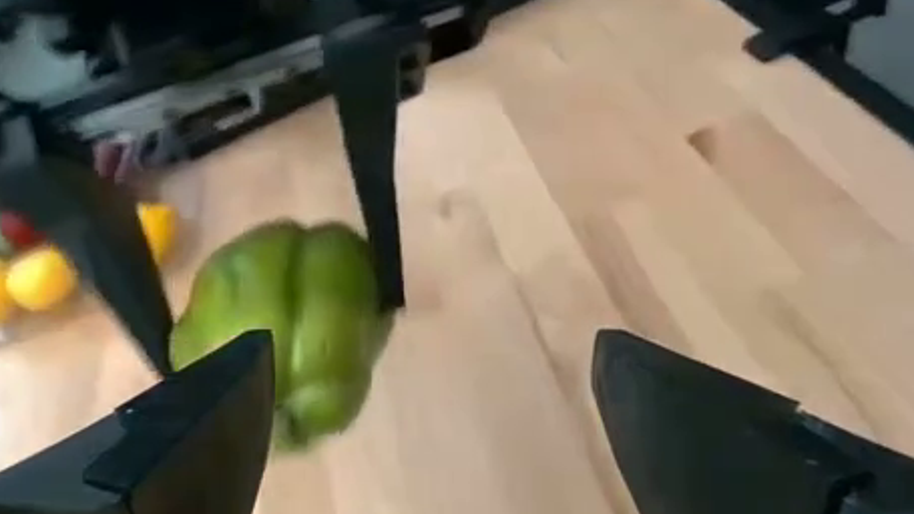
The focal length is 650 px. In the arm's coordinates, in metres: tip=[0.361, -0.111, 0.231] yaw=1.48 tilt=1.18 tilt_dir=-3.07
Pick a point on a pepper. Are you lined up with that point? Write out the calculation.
Pepper: pixel (288, 332)
Spot straight below the gripper: below the picture
Gap right in the picture: about -0.042 m
Gap up in the picture: about 0.037 m
Picture right, in the arm's axes = (cos(yaw), sin(yaw)) = (cos(1.48), sin(1.48)) = (0.091, 0.996)
Picture up, in the arm's axes = (-sin(yaw), cos(yaw)) = (-0.996, 0.091)
Move = gap right * picture right + gap up * picture up = -0.042 * (0.091, 0.996) + 0.037 * (-0.996, 0.091) = (-0.041, -0.038) m
New position = tip + move = (0.361, -0.111) + (-0.041, -0.038) = (0.320, -0.149) m
Length of the move = sqrt((-0.041)^2 + (-0.038)^2) = 0.056 m
Lined up (within 0.02 m)? 0.056 >= 0.02, so no
